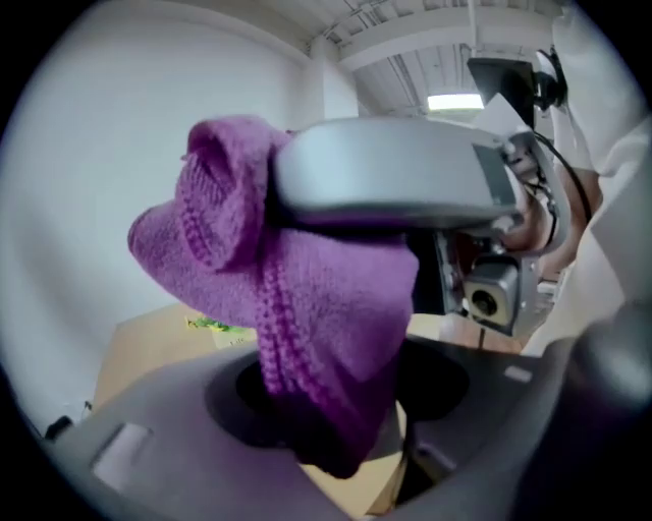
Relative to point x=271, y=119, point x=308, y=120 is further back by 0.13 m.
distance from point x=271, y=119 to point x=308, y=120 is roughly 0.28 m
